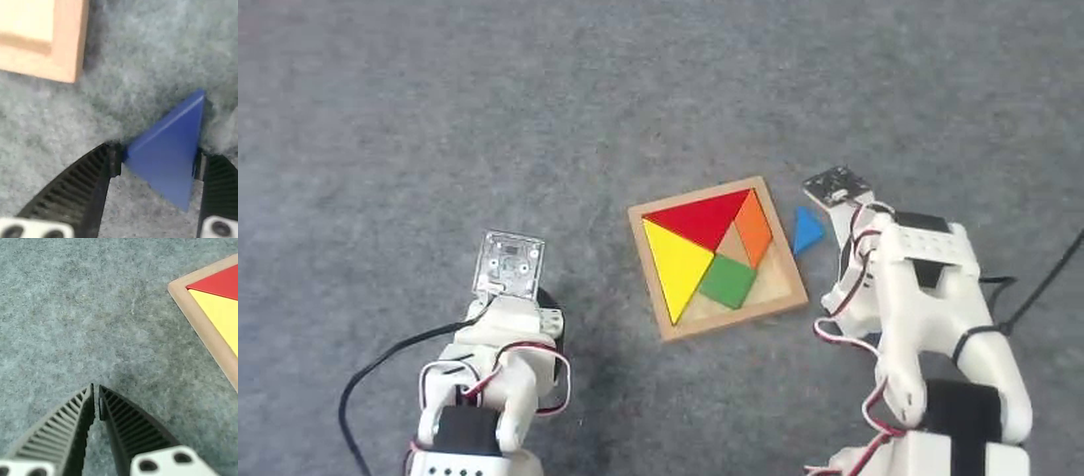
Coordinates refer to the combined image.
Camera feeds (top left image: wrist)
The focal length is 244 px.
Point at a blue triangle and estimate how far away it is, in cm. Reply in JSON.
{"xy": [170, 151], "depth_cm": 11.5}
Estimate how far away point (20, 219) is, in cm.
7.4
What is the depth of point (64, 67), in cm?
9.7
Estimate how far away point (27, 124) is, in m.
0.12
